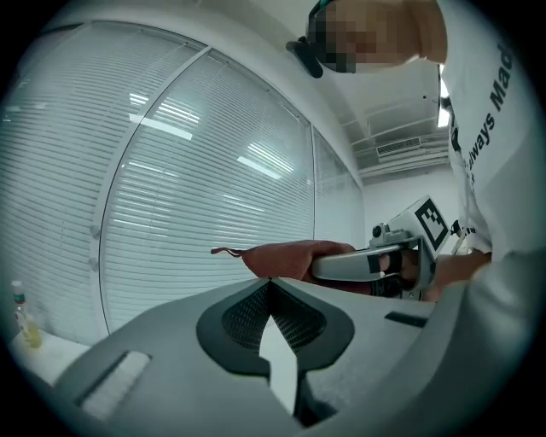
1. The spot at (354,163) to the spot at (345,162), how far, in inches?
31.3
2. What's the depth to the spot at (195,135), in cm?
44.5
